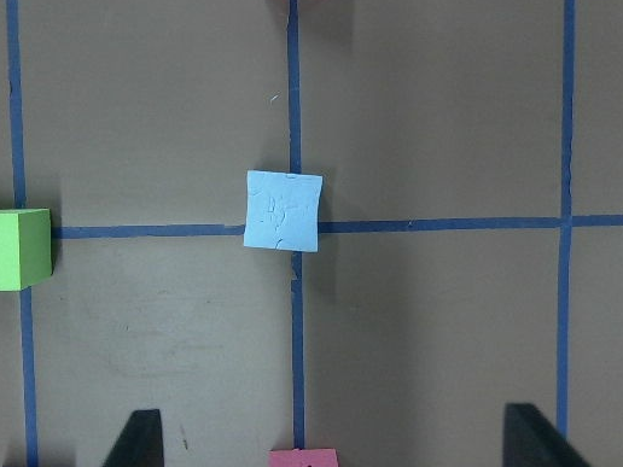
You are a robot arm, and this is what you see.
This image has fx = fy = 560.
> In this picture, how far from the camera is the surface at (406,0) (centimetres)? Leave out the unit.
48
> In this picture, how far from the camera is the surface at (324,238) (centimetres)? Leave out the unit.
50
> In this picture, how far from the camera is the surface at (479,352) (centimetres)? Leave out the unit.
52
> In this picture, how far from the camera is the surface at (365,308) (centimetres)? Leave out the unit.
51
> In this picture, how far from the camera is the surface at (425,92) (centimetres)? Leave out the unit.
49
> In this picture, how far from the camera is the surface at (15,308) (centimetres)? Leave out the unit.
49
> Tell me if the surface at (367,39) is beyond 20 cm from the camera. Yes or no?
Yes
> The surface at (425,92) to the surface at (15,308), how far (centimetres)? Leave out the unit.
41
